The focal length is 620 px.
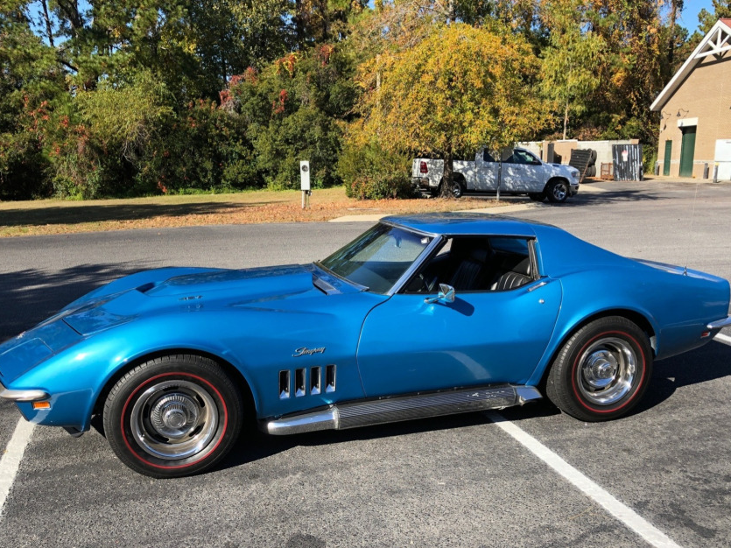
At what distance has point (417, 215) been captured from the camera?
187 inches

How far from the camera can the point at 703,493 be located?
3.27 m

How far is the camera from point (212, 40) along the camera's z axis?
137 feet

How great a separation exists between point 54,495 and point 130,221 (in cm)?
1412

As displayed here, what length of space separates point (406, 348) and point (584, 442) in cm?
129

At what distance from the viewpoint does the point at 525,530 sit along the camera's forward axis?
9.57 ft

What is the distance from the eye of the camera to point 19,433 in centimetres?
391

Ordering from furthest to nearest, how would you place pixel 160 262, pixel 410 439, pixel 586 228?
pixel 586 228 > pixel 160 262 > pixel 410 439

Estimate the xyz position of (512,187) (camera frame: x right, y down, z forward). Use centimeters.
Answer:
(501, -294, 2121)

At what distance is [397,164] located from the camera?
21891mm

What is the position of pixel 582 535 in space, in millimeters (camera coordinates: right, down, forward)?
(1012, 1218, 2902)

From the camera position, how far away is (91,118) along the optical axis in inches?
1048

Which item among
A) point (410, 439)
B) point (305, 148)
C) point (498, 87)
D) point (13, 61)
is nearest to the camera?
point (410, 439)

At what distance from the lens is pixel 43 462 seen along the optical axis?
11.6ft

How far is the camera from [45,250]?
11.6 m

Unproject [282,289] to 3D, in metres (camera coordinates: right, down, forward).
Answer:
(-0.53, 0.10, 3.97)

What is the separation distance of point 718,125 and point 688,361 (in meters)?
31.1

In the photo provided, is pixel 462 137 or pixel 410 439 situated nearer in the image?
pixel 410 439

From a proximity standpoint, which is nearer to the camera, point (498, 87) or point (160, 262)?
point (160, 262)

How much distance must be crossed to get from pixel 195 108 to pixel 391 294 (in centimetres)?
2877

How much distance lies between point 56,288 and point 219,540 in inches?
252

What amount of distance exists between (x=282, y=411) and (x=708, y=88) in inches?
1401
